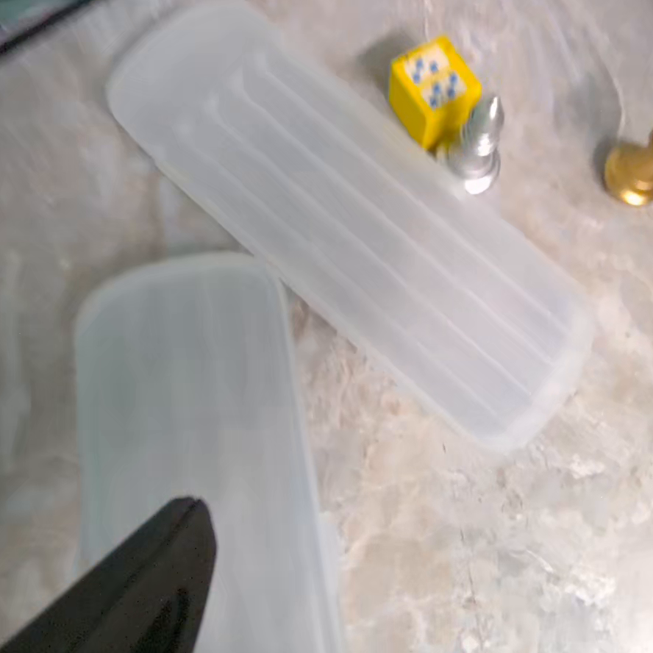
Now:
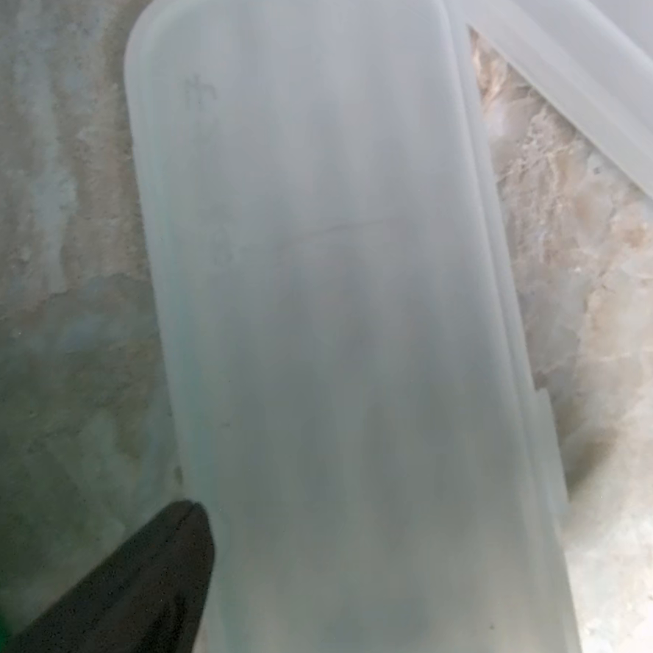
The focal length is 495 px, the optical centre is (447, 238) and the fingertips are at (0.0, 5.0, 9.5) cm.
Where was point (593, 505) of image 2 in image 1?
[371, 589]
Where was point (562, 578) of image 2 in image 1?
[346, 642]
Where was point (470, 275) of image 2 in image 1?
[285, 441]
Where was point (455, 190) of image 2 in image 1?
[278, 389]
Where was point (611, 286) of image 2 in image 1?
[381, 440]
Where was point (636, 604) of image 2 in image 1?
out of view
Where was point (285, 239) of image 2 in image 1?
[169, 425]
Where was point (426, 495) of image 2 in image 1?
[256, 591]
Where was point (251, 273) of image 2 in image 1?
[145, 445]
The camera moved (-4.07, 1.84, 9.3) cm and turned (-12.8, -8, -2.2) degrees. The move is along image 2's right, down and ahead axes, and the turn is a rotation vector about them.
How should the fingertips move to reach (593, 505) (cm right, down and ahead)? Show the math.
Match in image 1: (371, 589)
Lens distortion: small
Corrected for the turn = (371, 589) rotated by (12.8, 8, 2.2) degrees = (436, 439)
Shift in x = 436 - 593 = -157 px
Pixels from centre = 436 - 447 = -11 px
Depth = (focal length * move right - pixels from centre * move ahead) / shift = (495 * (-4.07) - (-11) * 9.3) / (-157) = (-2014.65 - (-102.3)) / (-157) = -1912.35 / (-157) = 12.2 cm
Right of the camera ~ 3.6 cm
Down from the camera ~ 6.2 cm
From the fingertips = (right, down, depth) - fingertips = (3.6, 6.2, 12.2) - (0.0, 5.0, 9.5) = (3.6, 1.2, 2.7) cm
Between the fingers? no
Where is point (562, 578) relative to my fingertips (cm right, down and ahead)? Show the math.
Match in image 1: (346, 642)
Lens distortion: small
Corrected for the turn = (346, 642) rotated by (12.8, 8, 2.2) degrees = (414, 477)
Shift in x = 414 - 562 = -148 px
Pixels from centre = 414 - 447 = -33 px
Depth = (focal length * move right - pixels from centre * move ahead) / shift = (495 * (-4.07) - (-33) * 9.3) / (-148) = (-2014.65 - (-306.9)) / (-148) = -1707.75 / (-148) = 11.5 cm
Right of the camera ~ 2.7 cm
Down from the camera ~ 7.4 cm
From the fingertips = (right, down, depth) - fingertips = (2.7, 7.4, 11.5) - (0.0, 5.0, 9.5) = (2.7, 2.4, 2.0) cm
Between the fingers? no
